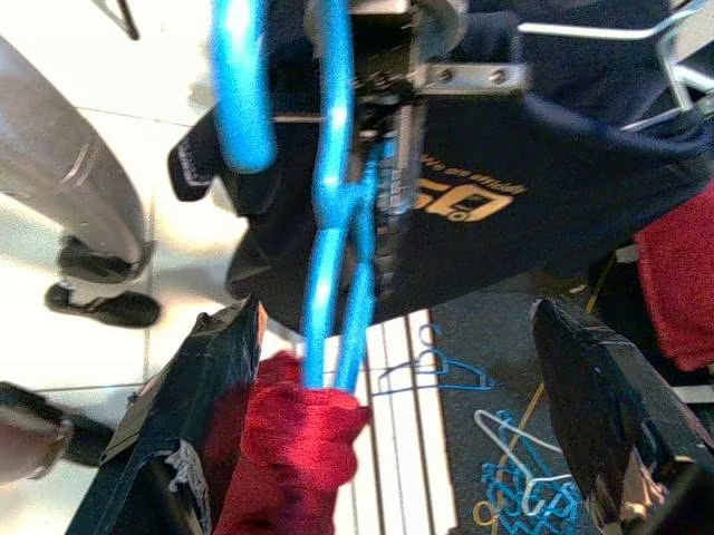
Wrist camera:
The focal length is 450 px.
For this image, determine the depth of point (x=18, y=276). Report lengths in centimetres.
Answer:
76.2 cm
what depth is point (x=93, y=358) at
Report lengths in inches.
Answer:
30.6 in
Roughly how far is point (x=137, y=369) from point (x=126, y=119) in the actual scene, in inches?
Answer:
19.9 in
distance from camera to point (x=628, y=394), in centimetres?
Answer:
7.1 cm
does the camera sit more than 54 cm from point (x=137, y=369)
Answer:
Yes
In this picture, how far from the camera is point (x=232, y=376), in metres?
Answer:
0.082 m
